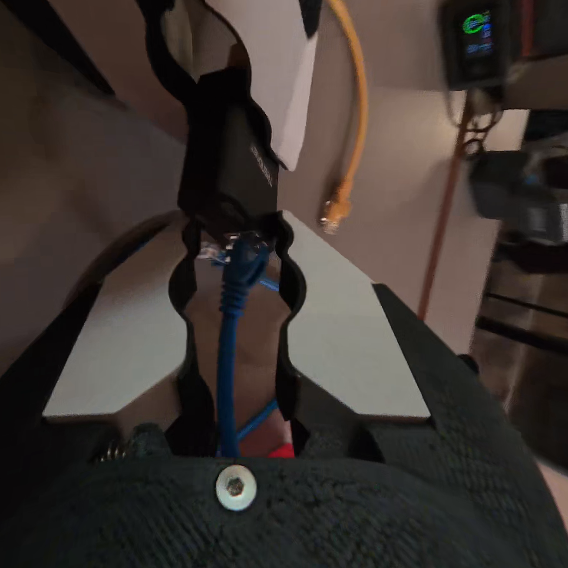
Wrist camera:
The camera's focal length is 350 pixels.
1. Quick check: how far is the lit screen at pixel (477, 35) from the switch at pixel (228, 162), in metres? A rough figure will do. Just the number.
0.30
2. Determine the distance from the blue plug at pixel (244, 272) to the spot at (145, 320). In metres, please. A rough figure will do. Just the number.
0.05
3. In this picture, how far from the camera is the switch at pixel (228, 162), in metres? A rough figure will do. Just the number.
0.10
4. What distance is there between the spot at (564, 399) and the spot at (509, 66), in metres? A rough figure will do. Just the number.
3.95
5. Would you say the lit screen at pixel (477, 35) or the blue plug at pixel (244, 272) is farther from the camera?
lit screen
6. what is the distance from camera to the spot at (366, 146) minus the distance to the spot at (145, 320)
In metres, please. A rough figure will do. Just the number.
0.19
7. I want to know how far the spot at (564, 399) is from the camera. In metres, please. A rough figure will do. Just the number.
3.43
